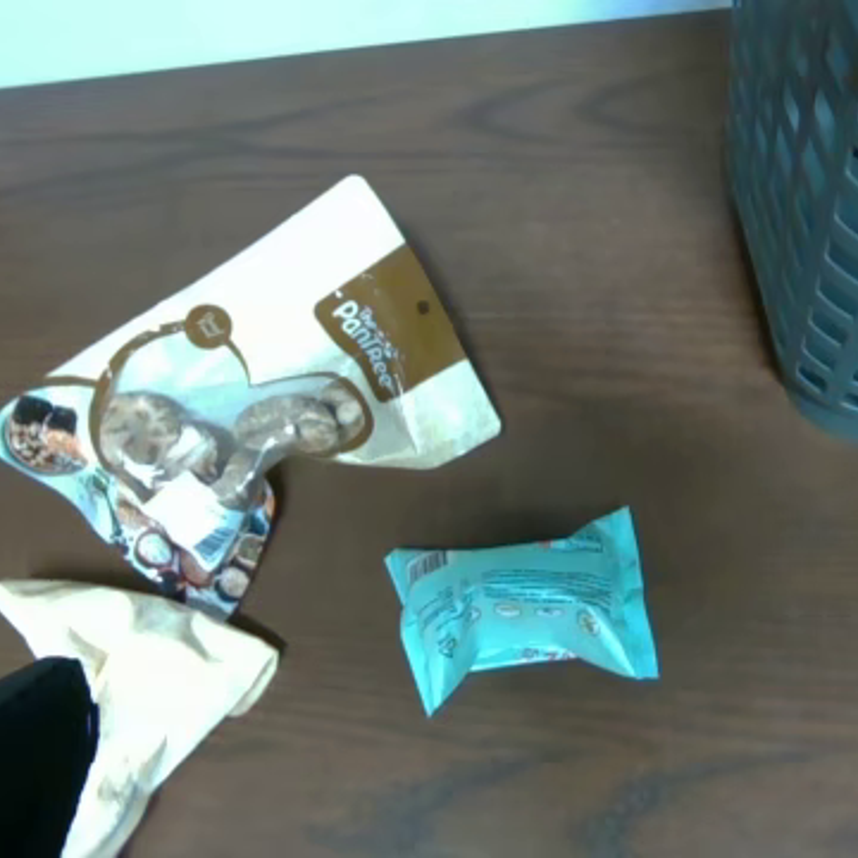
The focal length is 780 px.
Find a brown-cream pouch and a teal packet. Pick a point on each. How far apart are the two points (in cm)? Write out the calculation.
Brown-cream pouch: at (275, 392), depth ≈ 41.0 cm
Teal packet: at (530, 606), depth ≈ 34.5 cm
Gap across the image ≈ 16.2 cm
Depth gap = 41.0 - 34.5 = 6.5 cm
Distance = √(gap across the image² + depth gap²) = √(16.2² + 6.5²) = 17.5 cm
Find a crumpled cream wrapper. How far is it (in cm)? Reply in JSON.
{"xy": [144, 680], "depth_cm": 35.5}
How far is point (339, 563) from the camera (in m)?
0.412
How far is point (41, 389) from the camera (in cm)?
38.3
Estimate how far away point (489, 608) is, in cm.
34.8
